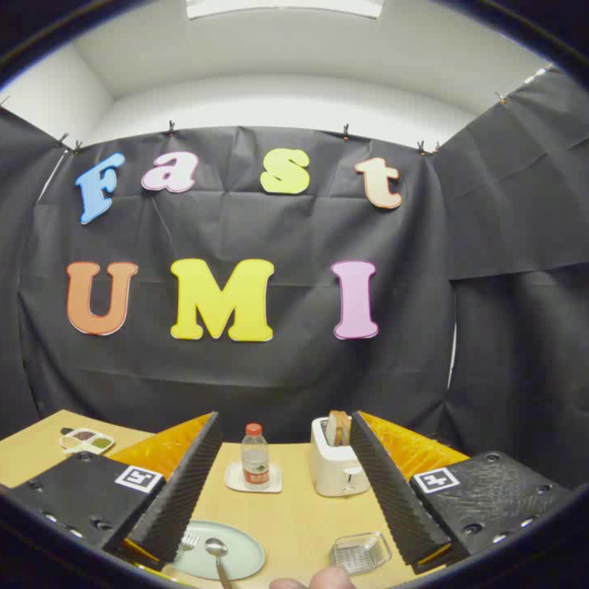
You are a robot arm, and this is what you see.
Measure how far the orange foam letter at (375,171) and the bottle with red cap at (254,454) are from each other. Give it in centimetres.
117.5 centimeters
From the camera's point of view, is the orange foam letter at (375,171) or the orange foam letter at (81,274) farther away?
the orange foam letter at (375,171)
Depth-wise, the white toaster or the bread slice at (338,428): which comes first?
the white toaster
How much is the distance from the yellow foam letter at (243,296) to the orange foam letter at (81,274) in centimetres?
66.3 centimeters
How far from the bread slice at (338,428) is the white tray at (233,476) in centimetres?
30.5 centimeters
